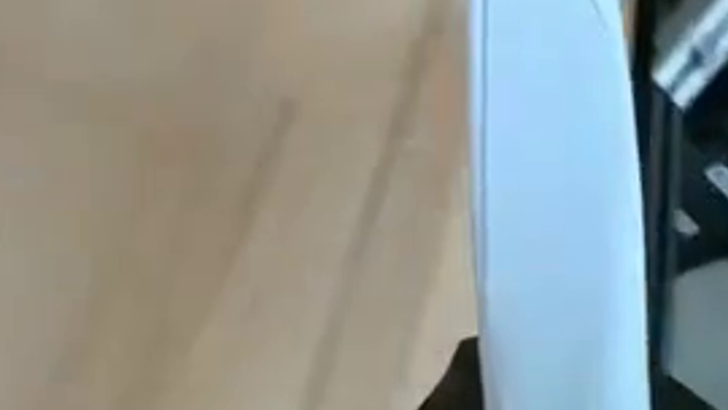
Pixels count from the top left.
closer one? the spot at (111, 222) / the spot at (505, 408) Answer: The closer one is the spot at (505, 408).
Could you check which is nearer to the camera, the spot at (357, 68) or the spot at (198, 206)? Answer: The spot at (198, 206) is nearer.
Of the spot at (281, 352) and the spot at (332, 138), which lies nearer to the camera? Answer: The nearer one is the spot at (281, 352).
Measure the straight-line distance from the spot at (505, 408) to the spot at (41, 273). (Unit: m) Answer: Straight line: 0.106 meters.
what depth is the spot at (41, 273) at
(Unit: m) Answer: About 0.152 meters from the camera.
